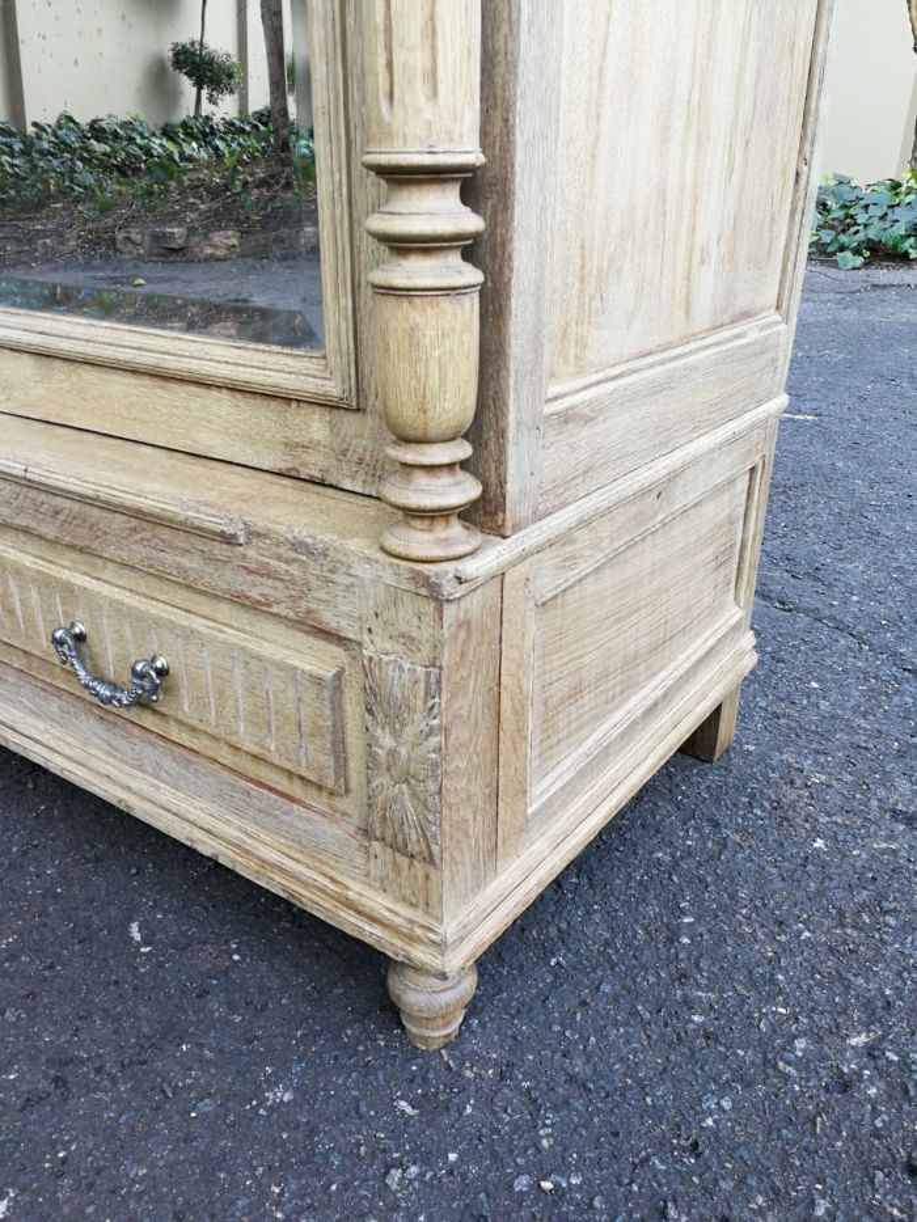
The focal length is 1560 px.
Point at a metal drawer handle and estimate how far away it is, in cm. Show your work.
Pixel: (105, 686)
Opposite edges: (51, 642), (159, 694)
Apparent span = √((159 - 51)² + (694 - 642)²) = 120 px
Actual span ≈ 10.3 cm
Depth = focal length · actual span / apparent span = 1560 · 10.3 / 120 = 133.9 cm
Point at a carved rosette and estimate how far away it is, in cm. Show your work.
Pixel: (405, 756)
Opposite edges: (397, 659), (413, 858)
Apparent span = √((413 - 397)² + (858 - 659)²) = 200 px
Actual span ≈ 15.3 cm
Depth = focal length · actual span / apparent span = 1560 · 15.3 / 200 = 119.3 cm
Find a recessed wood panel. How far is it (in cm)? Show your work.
Pixel: (632, 624)
Opposite edges: (532, 783), (747, 472)
Apparent span = √((747 - 532)² + (783 - 472)²) = 378 px
Actual span ≈ 33.9 cm
Depth = focal length · actual span / apparent span = 1560 · 33.9 / 378 = 139.9 cm
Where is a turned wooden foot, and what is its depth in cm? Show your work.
Pixel: (430, 1002)
Opposite edges: (388, 982), (463, 1018)
Apparent span = √((463 - 388)² + (1018 - 982)²) = 83 px
Actual span ≈ 6.9 cm
Depth = focal length · actual span / apparent span = 1560 · 6.9 / 83 = 129.7 cm
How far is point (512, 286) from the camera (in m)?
1.108
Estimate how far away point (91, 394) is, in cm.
134.3
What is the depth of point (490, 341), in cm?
111.9
